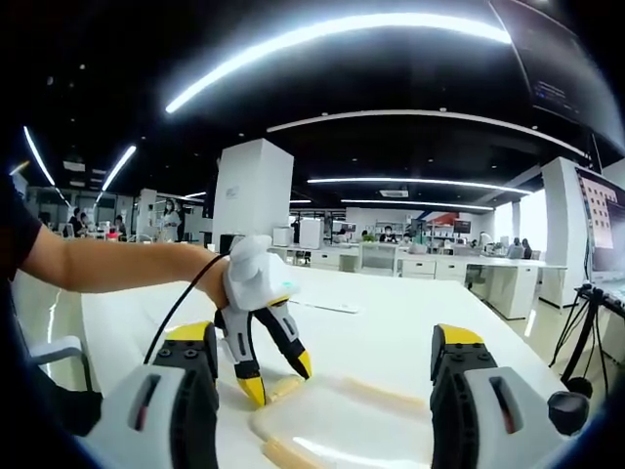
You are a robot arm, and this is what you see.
> The spot at (296, 240) — depth (m)? Roughly is fine.
3.2 m.
> Distance, the spot at (410, 277) to the long side latch seen at (383, 397) (m)? Roughly is fine.
2.3 m.
> What's the range from the camera to the long side latch seen at (383, 397) (m)? Roughly is fine.
0.2 m.
> Looking at this photo, is the spot at (238, 378) or the spot at (410, 277) farther from where the picture was taken?
The spot at (410, 277).
> what is distance between the spot at (238, 378) and the spot at (296, 240)
(Unit: m) Roughly is fine.
3.1 m.
> What distance separates the spot at (293, 125) from the camera (m)? Roughly is fine.
2.9 m.
> Depth-wise, which is further back, the spot at (273, 344) or the spot at (306, 329)?
The spot at (306, 329).
> What's the z-distance of the spot at (422, 116) from the camera (m)? Roughly is fine.
2.3 m.
